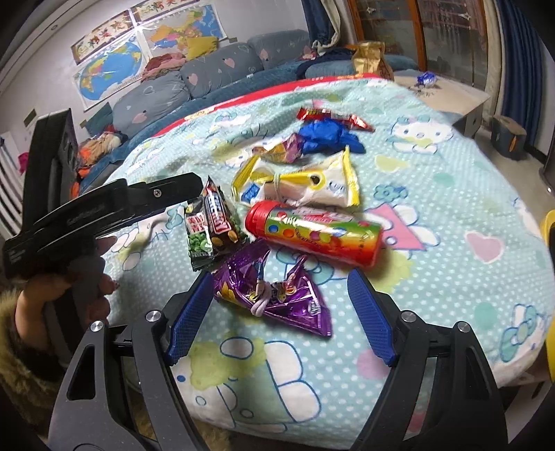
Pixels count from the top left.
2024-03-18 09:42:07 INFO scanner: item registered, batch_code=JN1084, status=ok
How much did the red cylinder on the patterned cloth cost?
The photo can't tell us what the red cylinder cost.
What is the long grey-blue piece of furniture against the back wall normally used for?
It is a sofa, normally used for sitting or lounging on.
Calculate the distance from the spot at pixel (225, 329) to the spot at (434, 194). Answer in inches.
7.6
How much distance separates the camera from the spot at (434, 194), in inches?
5.8
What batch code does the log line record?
The log line records the batch code JN1084.
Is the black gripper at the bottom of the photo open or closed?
The gripper is open, with a clear gap between its jaws.
